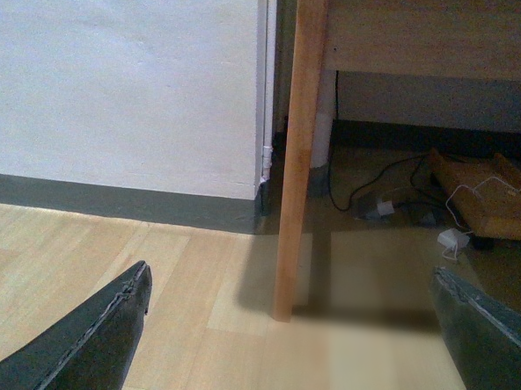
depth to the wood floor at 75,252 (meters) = 0.900
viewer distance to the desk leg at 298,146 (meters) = 0.507
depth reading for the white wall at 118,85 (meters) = 0.776
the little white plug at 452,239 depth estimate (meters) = 0.945
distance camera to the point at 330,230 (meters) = 0.996
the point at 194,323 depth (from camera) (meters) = 0.715
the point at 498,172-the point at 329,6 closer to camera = point at 329,6
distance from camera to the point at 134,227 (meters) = 0.962
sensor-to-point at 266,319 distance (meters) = 0.725
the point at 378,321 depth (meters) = 0.719
